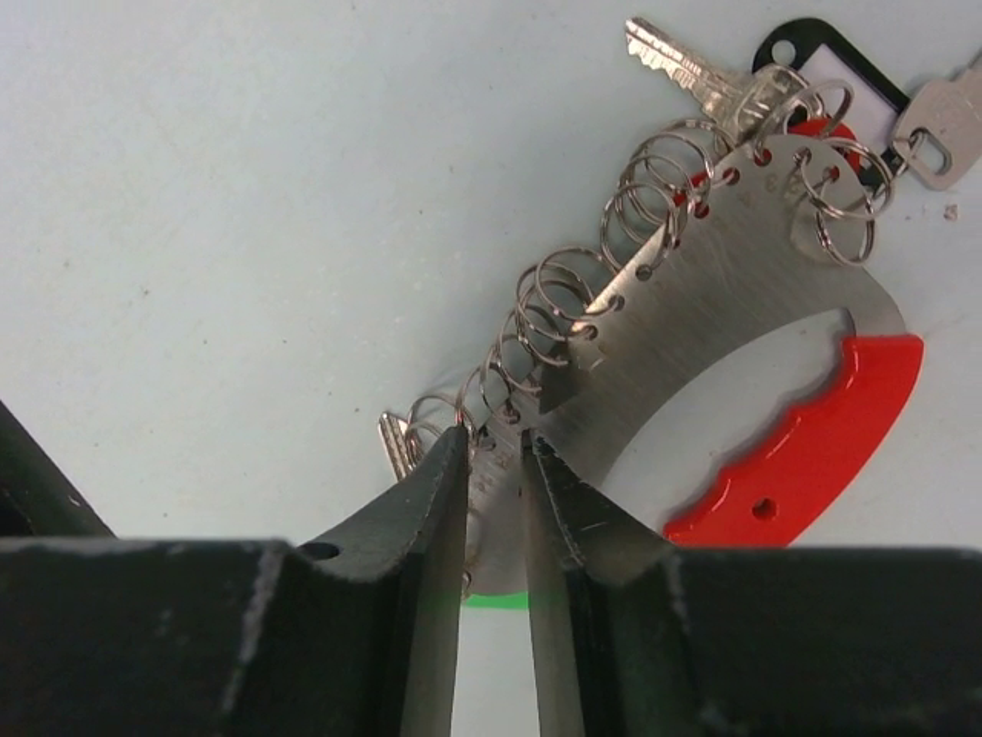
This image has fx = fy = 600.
**Question:** gripper pushed 20 cm where it points... still short of the silver key located at <942, 114>?
A) No
B) Yes
**Answer:** A

**Question:** Operator question: is the silver key located at <942, 114> on the right of the gripper?
A) Yes
B) No
**Answer:** A

